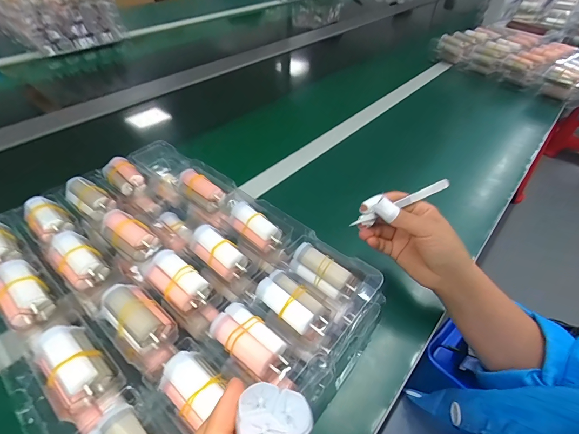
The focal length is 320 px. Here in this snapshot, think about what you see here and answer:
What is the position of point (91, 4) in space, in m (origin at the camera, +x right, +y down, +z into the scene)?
(-0.566, -0.607, 0.905)

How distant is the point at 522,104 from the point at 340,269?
805 millimetres

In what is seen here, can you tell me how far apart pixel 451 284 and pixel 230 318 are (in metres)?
0.217

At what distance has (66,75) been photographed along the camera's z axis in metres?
0.938

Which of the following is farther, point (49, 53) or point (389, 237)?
point (49, 53)

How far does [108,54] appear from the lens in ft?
3.223

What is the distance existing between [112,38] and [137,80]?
13.6cm

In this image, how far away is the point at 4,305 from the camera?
0.919 feet

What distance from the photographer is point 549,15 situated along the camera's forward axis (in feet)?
4.065

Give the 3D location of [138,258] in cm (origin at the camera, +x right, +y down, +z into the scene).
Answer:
(-16.1, 4.5, 33.8)

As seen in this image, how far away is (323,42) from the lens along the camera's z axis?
1.538m

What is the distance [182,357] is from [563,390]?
26.8 cm

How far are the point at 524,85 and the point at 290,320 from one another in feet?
3.000

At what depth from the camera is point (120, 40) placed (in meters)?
0.986

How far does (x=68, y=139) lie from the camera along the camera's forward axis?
0.781m

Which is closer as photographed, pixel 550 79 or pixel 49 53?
pixel 550 79

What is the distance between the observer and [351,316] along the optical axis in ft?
1.075

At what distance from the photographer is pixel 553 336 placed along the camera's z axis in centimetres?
29.6

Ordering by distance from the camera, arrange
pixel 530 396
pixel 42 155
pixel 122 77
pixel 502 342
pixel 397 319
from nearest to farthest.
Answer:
pixel 530 396 → pixel 502 342 → pixel 397 319 → pixel 42 155 → pixel 122 77

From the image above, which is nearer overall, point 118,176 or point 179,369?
point 179,369

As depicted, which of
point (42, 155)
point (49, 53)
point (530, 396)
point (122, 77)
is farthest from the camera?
point (122, 77)

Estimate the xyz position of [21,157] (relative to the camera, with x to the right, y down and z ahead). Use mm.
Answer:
(-609, -136, 722)

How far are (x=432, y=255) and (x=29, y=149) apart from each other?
0.868 meters
